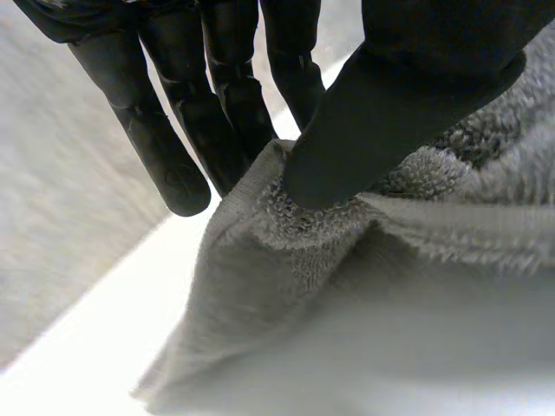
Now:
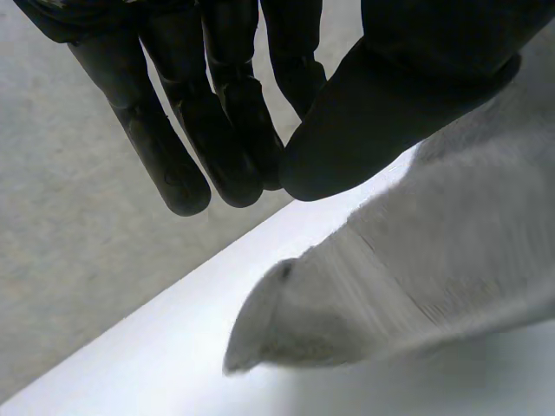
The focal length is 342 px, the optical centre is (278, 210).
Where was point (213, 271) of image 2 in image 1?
[159, 245]
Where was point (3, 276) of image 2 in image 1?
out of view
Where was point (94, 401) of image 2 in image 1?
out of view
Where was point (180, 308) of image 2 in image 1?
[123, 296]
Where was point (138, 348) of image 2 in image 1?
[71, 357]
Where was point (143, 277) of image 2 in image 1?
[69, 270]
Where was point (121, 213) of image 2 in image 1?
[19, 192]
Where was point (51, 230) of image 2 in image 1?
out of view
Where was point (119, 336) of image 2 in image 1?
[46, 349]
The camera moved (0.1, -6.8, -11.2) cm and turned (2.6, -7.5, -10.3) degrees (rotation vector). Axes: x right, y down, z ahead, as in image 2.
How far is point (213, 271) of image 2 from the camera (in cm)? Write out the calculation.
In image 1: (159, 245)
Lens distortion: small
With the camera's turn undone = (159, 245) rotated by (-2.6, 7.5, 10.3) degrees = (201, 242)
Disparity in y = 242 − 271 = -29 px
Pixels from centre = 242 − 210 = 32 px
Depth = (focal length × move down − pixels from centre × move ahead) / disparity = (342 × (-6.8) − 32 × (-11.2)) / (-29) = (-2325.6 − (-358.4)) / (-29) = -1967.2 / (-29) = 67.8 cm
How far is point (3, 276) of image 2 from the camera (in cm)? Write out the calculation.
In image 1: out of view, so can't triangulate
Estimated depth ≈ 54.8 cm
